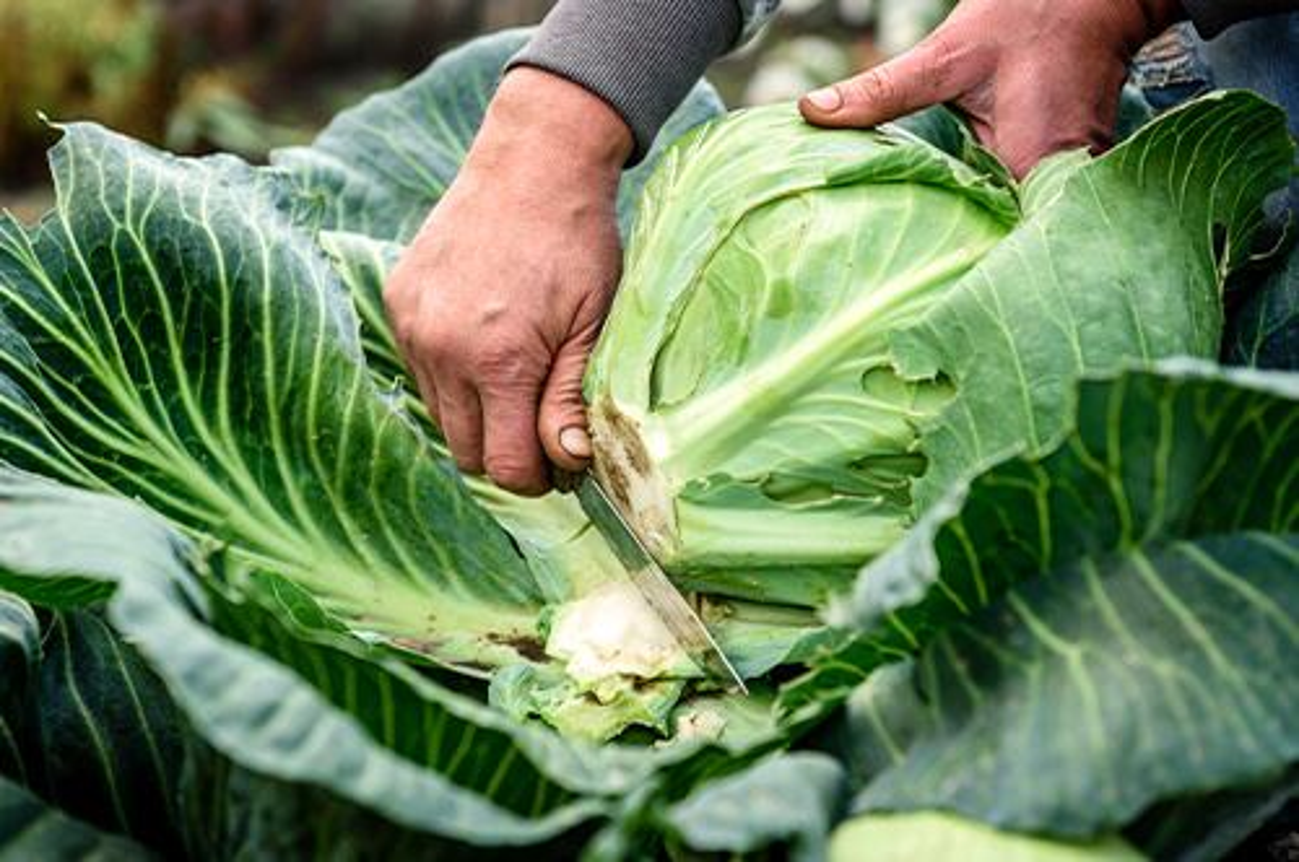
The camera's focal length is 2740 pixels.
From one end to the other, the cabbage at (884, 328) is roughly 31 cm.
The cabbage at (884, 328) has a depth from the camera of 113 cm.
In camera coordinates, the knife at (655, 585) has a depth of 116 cm.
